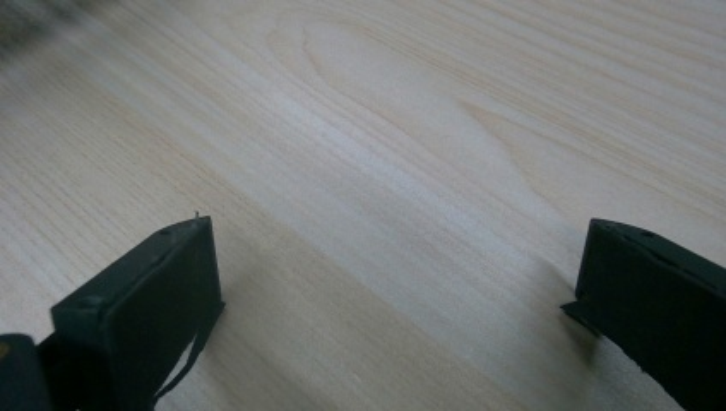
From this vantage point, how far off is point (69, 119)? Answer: 5.3 in
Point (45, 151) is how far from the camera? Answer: 5.1 in
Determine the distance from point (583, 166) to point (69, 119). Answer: 7.1 in
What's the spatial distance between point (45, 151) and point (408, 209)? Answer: 5.1 in
